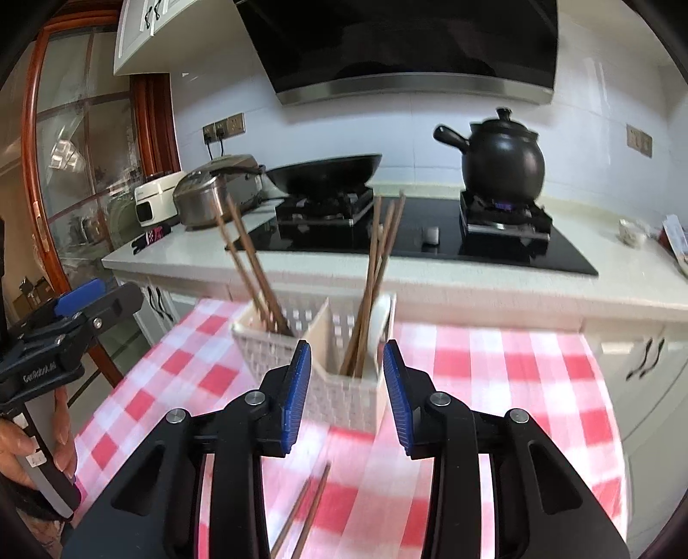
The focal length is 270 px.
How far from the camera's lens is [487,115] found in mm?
651

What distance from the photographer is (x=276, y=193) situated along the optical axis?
40.40 inches

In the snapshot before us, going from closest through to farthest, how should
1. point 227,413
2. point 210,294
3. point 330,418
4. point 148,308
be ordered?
point 227,413 < point 330,418 < point 210,294 < point 148,308

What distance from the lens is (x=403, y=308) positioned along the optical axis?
1.388 ft

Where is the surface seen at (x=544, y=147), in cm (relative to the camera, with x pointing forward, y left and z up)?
(62.6, -67.8, 46.8)

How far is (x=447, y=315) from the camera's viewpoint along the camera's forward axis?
0.405 metres

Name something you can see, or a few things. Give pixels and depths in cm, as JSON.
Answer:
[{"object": "white spoon", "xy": [381, 327], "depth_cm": 25.2}]

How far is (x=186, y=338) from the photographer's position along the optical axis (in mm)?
455

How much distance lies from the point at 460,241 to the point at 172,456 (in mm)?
523

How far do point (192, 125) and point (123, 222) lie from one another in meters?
0.682

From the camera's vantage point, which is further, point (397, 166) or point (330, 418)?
point (397, 166)

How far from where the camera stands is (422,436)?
0.068 metres

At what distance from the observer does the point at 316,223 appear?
632 mm

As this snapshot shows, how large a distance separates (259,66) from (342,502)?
1281 millimetres

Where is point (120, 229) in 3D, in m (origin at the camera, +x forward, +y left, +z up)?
(1.082, 1.282, 0.310)

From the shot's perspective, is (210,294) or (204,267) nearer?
(204,267)

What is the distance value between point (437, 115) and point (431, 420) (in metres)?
0.918

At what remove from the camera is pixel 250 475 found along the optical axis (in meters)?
0.051
